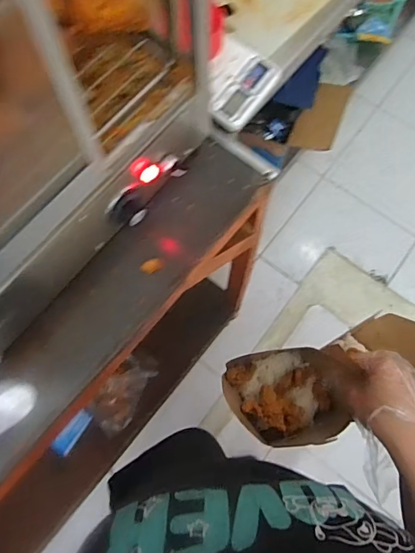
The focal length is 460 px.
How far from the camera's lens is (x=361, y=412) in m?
0.471

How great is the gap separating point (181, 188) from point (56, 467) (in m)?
0.928

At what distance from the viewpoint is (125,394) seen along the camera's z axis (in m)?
1.269

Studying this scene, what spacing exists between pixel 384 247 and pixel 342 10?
3.258 feet

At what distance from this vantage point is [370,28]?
5.513 feet

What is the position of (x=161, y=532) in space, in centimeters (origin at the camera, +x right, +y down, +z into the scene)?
(-3.0, 16.6, 30.2)

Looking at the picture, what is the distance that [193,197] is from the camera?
69.7 cm

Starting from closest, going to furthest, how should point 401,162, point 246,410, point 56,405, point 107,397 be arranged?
point 246,410
point 56,405
point 107,397
point 401,162

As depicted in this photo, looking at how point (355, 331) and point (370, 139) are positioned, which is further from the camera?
point (370, 139)

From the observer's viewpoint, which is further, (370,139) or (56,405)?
(370,139)

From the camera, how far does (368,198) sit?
1.674 m

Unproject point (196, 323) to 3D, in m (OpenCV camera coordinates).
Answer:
(-0.030, 0.135, 1.337)

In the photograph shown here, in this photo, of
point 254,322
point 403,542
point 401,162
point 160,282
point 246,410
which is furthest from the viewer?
point 401,162

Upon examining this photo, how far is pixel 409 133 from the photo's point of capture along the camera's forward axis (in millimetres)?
1717

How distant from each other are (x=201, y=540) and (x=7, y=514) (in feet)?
3.797

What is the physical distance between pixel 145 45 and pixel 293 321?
1.084 metres

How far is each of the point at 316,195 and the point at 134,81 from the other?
1282mm

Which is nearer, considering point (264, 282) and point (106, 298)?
point (106, 298)

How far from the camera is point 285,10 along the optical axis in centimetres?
78.9

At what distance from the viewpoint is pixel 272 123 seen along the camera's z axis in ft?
4.597

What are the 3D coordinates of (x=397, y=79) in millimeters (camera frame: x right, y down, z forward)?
(803, -829, 1894)

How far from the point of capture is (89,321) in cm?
61.5

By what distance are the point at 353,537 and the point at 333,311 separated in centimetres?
132.1
